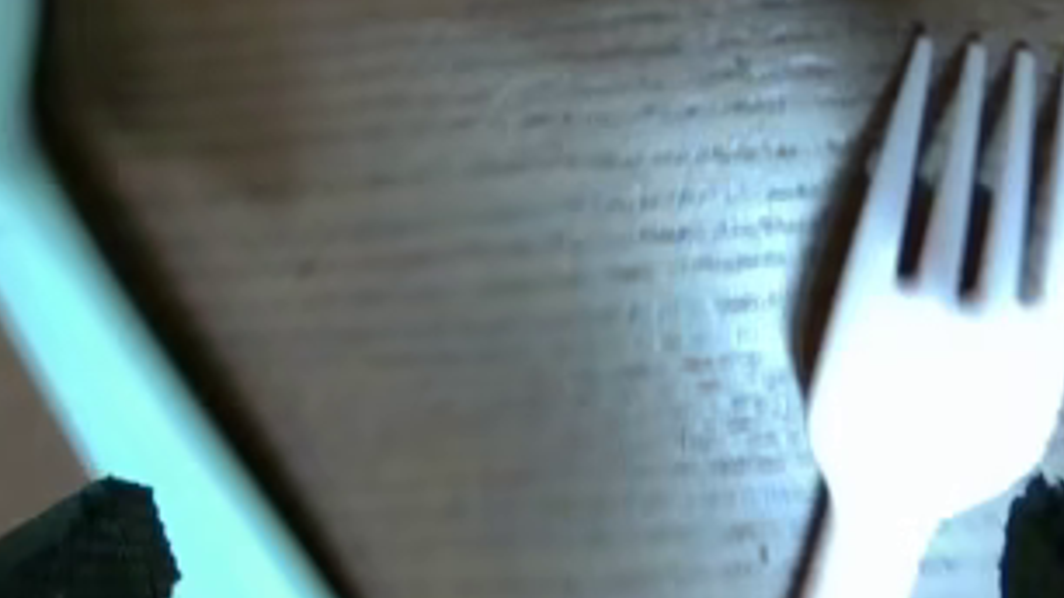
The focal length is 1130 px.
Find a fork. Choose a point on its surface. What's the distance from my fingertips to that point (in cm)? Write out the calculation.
Where the fingertips would meet: pixel (561, 545), depth ≈ 9.5 cm
Fork: pixel (947, 356), depth ≈ 11.8 cm
Ahead = object depth − fingertip depth = 11.8 − 9.5 = 2.3 cm
Right of the fingertips ≈ 4.0 cm
Down from the fingertips ≈ -1.2 cm
Total distance = √(ahead² + right² + down²) = √(2.3² + 4.0² + (-1.2)²) = 4.8 cm
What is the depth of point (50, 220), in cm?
11.9
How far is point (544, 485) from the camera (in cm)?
13.8
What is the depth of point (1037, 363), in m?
0.116
